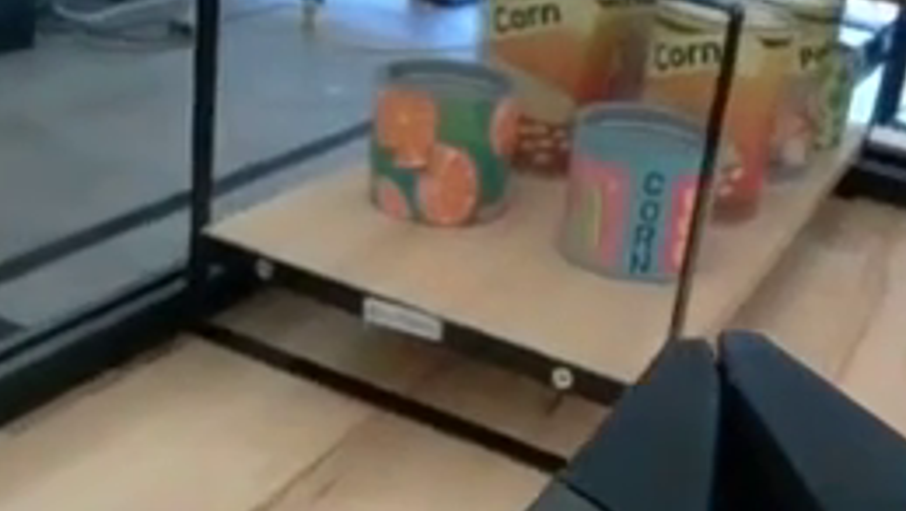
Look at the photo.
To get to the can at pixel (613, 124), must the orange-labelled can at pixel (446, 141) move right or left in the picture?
right

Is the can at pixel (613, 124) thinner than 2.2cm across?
no

